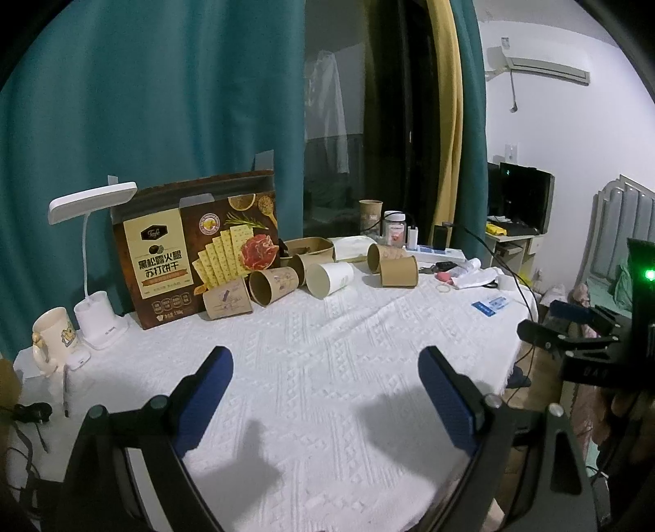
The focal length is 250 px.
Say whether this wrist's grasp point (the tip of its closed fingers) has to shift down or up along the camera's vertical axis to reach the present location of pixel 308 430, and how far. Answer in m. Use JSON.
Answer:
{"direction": "down", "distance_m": 0.139}

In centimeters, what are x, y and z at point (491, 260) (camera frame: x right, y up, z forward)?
(88.2, 9.9, 111.6)

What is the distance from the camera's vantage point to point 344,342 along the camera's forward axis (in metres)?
0.396

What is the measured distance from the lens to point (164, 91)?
33.3 centimetres

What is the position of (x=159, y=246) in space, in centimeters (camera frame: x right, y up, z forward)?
(-29.5, 5.8, 37.8)

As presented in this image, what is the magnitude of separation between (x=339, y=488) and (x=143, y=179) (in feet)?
2.002

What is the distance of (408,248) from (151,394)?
2.298 ft

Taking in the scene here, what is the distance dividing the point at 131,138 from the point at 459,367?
2.390ft

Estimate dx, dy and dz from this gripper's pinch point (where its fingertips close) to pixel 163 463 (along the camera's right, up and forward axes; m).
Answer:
(-0.044, -0.016, -0.086)

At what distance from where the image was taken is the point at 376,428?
0.250 metres

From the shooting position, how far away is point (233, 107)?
454 millimetres

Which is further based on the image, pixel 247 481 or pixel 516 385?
pixel 516 385

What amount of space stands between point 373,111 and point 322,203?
62.3 centimetres

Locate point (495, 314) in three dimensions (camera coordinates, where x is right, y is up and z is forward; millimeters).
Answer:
(356, -75, 433)

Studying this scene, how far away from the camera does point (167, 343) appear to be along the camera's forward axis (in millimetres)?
375

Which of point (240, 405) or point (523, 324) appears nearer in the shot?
point (523, 324)

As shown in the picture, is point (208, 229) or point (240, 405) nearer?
point (240, 405)

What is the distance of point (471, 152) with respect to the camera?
2.964ft

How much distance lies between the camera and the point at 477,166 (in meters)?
0.913

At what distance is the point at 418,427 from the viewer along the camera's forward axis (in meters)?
0.244

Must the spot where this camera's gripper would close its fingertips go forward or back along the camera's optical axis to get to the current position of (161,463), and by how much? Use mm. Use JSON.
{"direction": "back", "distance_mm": 86}

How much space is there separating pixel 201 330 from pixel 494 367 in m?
0.505

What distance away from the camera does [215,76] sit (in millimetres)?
399

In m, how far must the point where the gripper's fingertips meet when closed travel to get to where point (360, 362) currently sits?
0.244

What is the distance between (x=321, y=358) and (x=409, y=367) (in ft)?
0.433

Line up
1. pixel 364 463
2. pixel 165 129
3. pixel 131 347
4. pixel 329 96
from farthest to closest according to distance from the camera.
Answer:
pixel 329 96 > pixel 165 129 > pixel 131 347 > pixel 364 463

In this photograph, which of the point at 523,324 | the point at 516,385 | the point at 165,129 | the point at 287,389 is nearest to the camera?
the point at 523,324
